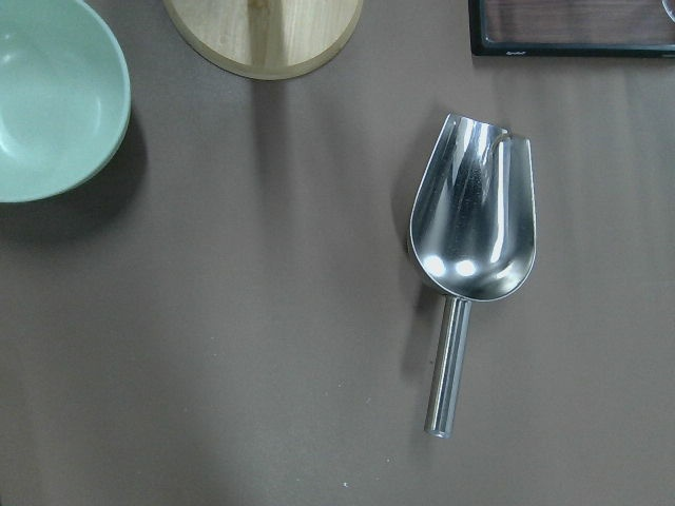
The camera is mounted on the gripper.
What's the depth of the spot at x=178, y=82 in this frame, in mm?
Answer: 352 mm.
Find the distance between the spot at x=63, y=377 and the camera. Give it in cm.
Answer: 34 cm from the camera.
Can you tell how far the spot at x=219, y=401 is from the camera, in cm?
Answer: It's about 35 cm away.
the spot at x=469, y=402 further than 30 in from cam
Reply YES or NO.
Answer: NO
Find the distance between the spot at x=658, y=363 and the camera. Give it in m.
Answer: Approximately 0.42 m.
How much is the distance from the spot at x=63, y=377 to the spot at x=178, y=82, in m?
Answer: Approximately 0.22 m.
